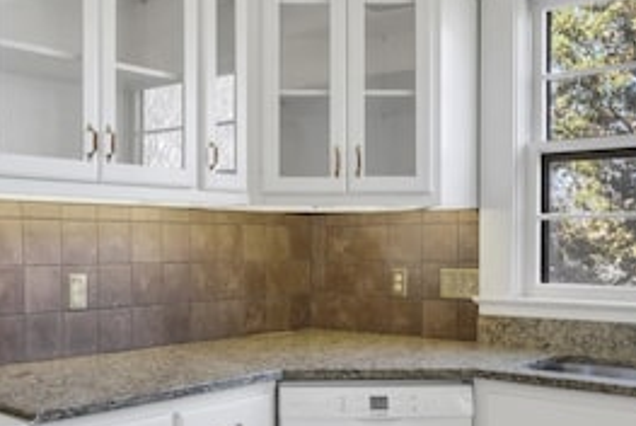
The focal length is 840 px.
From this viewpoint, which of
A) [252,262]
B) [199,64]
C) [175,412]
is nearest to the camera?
[175,412]

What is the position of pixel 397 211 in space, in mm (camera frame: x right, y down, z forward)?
(283, -2, 3266)

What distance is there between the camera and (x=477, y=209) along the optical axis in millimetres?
3114

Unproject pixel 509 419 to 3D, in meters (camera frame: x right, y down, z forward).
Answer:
(0.51, 0.58, 2.45)

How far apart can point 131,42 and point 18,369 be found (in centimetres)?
98

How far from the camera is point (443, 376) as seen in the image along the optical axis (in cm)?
249

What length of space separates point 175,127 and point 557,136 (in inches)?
53.8

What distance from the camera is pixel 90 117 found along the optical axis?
2212 millimetres

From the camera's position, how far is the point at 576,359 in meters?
2.83

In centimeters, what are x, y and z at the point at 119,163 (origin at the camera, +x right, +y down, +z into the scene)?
(-55, -14, 228)

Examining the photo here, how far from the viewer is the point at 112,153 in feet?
7.43

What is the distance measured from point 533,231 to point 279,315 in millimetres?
977

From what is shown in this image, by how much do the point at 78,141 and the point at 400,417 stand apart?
119 centimetres

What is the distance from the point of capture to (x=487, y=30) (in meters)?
3.10

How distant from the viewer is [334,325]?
3.38 metres

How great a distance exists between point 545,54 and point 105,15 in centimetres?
159

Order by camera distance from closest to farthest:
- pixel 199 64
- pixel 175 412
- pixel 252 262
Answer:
pixel 175 412, pixel 199 64, pixel 252 262

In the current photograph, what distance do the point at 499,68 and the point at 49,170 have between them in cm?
167

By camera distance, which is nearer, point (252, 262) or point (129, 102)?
point (129, 102)

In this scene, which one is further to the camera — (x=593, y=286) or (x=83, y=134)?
(x=593, y=286)

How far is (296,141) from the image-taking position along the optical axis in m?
2.83

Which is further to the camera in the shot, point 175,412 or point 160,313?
point 160,313

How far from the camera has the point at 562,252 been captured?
3.07m
